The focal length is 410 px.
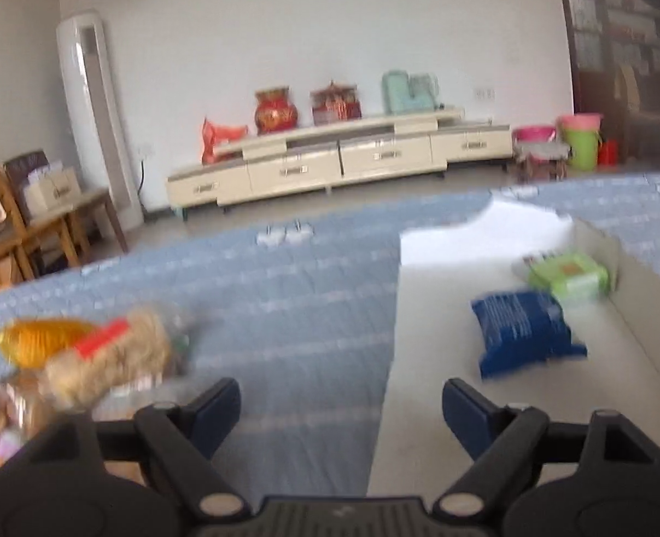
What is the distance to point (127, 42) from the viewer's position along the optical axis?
7.356ft

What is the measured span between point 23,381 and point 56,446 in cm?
20.8

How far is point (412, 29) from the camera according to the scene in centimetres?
230.1

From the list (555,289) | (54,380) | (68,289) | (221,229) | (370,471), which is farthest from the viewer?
(221,229)

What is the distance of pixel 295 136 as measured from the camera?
2.385 metres

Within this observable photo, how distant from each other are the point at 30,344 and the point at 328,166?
2315mm

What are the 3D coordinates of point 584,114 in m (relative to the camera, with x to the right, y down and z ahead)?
(1.760, -1.104, 2.315)

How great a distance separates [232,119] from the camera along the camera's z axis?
252.5 centimetres

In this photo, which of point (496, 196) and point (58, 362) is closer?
point (58, 362)

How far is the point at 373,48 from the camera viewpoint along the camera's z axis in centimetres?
236.0

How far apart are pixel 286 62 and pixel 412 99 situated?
0.842m

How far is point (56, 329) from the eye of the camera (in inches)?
9.12

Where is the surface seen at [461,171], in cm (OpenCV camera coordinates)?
(87.5, -65.8, 259.1)

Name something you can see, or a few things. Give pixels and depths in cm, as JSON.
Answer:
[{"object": "white box", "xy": [455, 257], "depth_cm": 31.7}, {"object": "green packet", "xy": [572, 276], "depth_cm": 23.5}, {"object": "blue packet", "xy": [526, 328], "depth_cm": 19.4}]

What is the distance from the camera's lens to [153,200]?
8.872 ft

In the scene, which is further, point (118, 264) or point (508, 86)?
point (508, 86)

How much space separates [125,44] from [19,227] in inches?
57.85

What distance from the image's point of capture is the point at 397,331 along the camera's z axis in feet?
0.813
